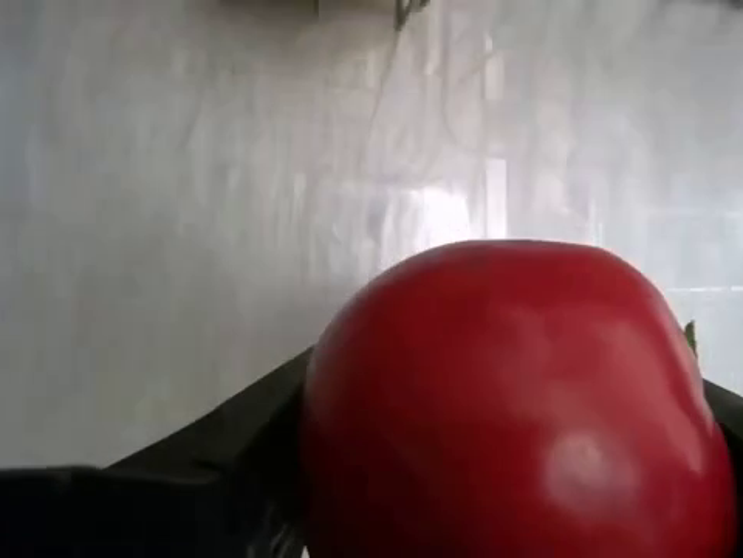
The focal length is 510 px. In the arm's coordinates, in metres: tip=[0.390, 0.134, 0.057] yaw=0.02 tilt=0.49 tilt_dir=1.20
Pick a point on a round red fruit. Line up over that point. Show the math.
Round red fruit: pixel (519, 405)
Where the gripper would land: (473, 368)
Offset right in the image ≈ -0.010 m (as if seen from straight overhead; perspective puts the point's pixel right of the landing spot)
Offset up in the image ≈ -0.001 m
Image right, in the arm's axes = (cos(yaw), sin(yaw)) = (cos(0.02), sin(0.02)) = (1.000, 0.020)
Image up, in the arm's axes = (-sin(yaw), cos(yaw)) = (-0.020, 1.000)
Move = offset right × image right + offset up × image up = -0.010 × (1.000, 0.020) + (-0.001) × (-0.020, 1.000) = (-0.010, -0.001) m
Target = tip + move = (0.390, 0.134) + (-0.010, -0.001) = (0.380, 0.133) m
Length of the move = √((-0.010)² + (-0.001)²) = 0.010 m
Lined up before the move (within 0.02 m)? 0.010 < 0.02, so yes
